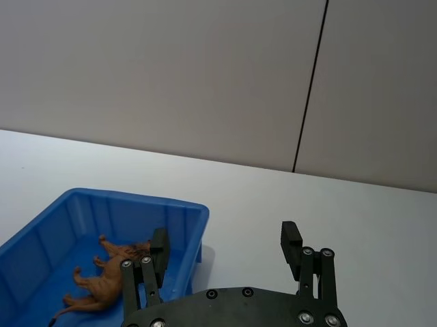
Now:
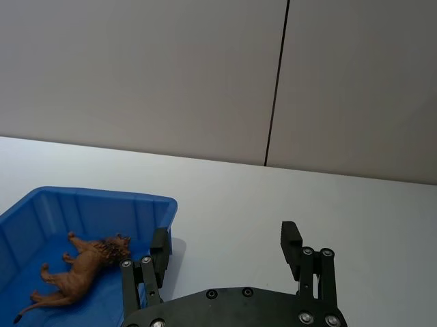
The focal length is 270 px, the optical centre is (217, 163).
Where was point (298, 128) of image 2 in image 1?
[331, 134]
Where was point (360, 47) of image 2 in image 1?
[404, 51]
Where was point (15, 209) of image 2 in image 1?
[50, 210]
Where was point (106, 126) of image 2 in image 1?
[133, 127]
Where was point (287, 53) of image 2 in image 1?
[323, 56]
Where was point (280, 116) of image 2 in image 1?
[313, 122]
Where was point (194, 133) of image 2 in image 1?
[222, 137]
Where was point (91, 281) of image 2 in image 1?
[122, 287]
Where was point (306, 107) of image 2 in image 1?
[340, 113]
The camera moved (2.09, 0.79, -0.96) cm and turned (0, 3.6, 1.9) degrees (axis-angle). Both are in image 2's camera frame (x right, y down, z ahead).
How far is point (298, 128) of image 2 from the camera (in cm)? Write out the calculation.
In image 1: (331, 134)
Lens distortion: small
With the camera's turn undone = (331, 134) rotated by (0, -3.6, -1.9) degrees = (311, 131)
Shift in x = 311 - 298 = 13 px
Pixels from centre = 311 - 217 = 94 px
Depth = (focal length * move right - pixels from centre * move ahead) / shift = (270 * 2.09 - 94 * (-0.96)) / 13 = (564.3 - (-90.24)) / 13 = 654.54 / 13 = 50.3 cm
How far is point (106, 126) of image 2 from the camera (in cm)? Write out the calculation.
In image 1: (133, 127)
Lens distortion: small
With the camera's turn undone = (133, 127) rotated by (0, -3.6, -1.9) degrees = (113, 129)
Shift in x = 113 - 106 = 7 px, too small to triangulate
Estimated depth: about 56.7 cm
